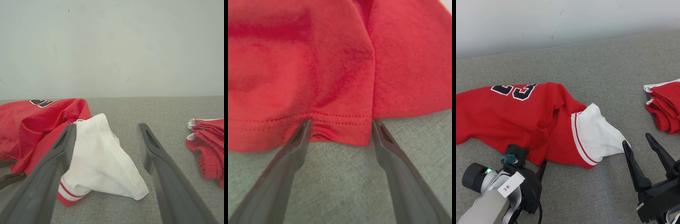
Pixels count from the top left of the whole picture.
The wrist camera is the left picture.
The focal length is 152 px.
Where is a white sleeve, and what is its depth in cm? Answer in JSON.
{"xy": [102, 162], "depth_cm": 18.9}
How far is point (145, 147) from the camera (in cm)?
8.6
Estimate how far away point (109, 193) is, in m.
0.19
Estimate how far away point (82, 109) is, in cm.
28.0
